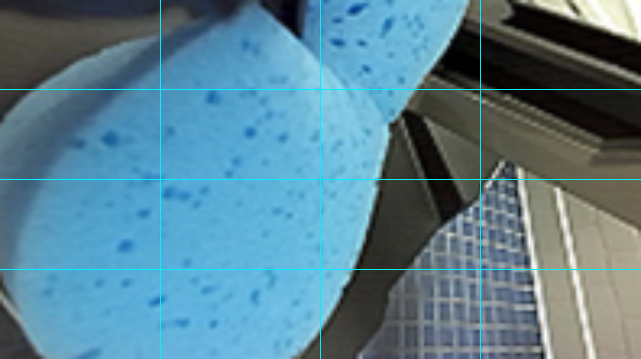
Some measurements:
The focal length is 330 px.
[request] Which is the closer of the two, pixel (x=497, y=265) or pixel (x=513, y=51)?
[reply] Depth-wise, of pixel (x=497, y=265) and pixel (x=513, y=51), the nearer is pixel (x=513, y=51).
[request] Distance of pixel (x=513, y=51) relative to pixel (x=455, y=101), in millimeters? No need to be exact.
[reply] The vector from pixel (x=455, y=101) to pixel (x=513, y=51) has a length of 46mm.
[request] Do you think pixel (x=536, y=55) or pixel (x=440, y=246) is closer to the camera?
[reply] Between pixel (x=536, y=55) and pixel (x=440, y=246), the lens is nearest to pixel (x=536, y=55).
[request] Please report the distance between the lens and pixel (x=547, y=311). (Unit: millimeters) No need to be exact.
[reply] Seen from the camera, pixel (x=547, y=311) lies at a depth of 969mm.
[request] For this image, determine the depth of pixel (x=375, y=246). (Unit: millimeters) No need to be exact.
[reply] The distance between the camera and pixel (x=375, y=246) comes out to 390mm.
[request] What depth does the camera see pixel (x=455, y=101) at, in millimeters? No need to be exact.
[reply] From the viewpoint of this photo, pixel (x=455, y=101) is 239mm away.
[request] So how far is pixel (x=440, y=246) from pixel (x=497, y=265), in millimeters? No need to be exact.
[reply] The distance separating pixel (x=440, y=246) and pixel (x=497, y=265) is roughly 236mm.
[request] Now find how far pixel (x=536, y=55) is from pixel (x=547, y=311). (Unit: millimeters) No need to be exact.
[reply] A straight line from pixel (x=547, y=311) to pixel (x=536, y=55) would be 1030mm long.
